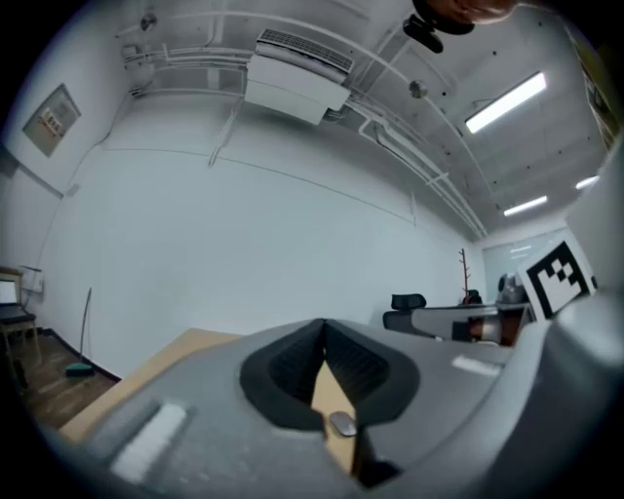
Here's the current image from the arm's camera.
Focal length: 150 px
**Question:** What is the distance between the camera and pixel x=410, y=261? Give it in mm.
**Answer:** 1739

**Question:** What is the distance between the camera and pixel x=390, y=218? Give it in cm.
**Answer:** 172.1

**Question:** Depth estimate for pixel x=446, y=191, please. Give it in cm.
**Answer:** 189.9

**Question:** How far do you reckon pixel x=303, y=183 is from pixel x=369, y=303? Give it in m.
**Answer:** 1.294

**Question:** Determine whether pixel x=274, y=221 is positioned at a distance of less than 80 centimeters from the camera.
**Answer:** nope

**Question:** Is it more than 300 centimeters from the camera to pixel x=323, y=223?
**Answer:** nope

